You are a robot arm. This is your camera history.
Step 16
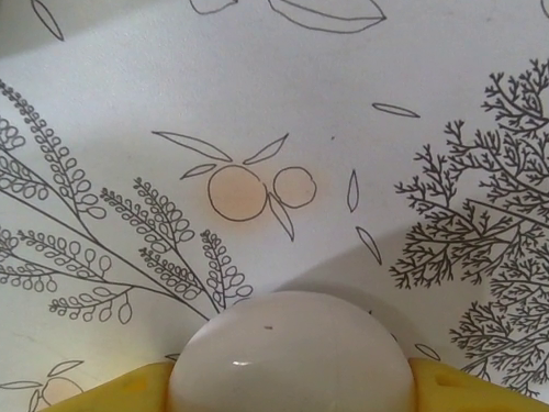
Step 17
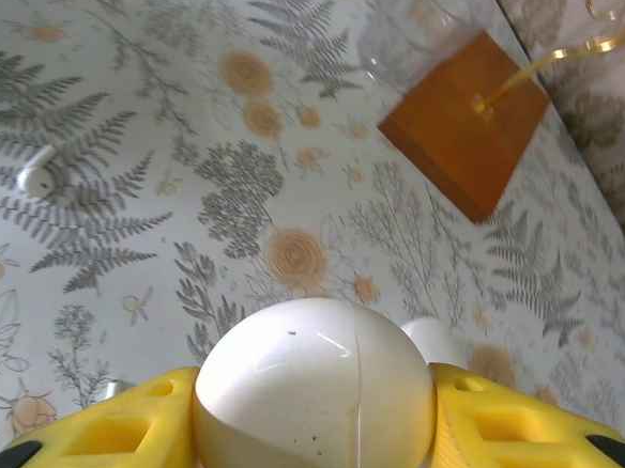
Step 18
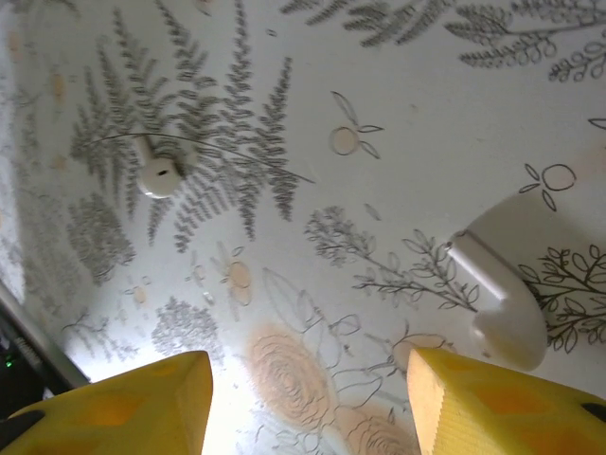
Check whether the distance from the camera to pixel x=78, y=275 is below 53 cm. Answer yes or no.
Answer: Yes
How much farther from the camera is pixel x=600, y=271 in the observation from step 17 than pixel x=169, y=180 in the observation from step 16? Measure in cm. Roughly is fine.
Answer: 34 cm
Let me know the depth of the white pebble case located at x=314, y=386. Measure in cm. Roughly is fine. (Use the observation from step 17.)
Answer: 7 cm
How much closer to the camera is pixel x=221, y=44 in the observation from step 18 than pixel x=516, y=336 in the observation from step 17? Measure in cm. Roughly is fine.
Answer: 21 cm
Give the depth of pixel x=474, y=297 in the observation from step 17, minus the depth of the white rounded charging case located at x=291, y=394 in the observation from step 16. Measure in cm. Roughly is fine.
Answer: 26 cm
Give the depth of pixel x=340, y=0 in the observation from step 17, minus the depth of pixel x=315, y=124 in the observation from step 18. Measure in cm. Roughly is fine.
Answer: 29 cm
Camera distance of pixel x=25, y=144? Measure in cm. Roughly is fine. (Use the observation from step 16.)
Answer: 8 cm
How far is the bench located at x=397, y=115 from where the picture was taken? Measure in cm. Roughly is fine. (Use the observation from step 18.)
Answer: 9 cm
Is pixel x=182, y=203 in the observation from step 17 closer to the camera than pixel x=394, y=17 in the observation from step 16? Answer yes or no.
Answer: No
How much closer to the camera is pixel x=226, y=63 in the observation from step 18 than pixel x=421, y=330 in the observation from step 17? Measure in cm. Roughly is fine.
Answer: 14 cm
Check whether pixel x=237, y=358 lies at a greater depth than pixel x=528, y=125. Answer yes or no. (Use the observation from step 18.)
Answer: Yes
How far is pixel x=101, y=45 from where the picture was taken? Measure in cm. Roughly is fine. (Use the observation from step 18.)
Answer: 17 cm
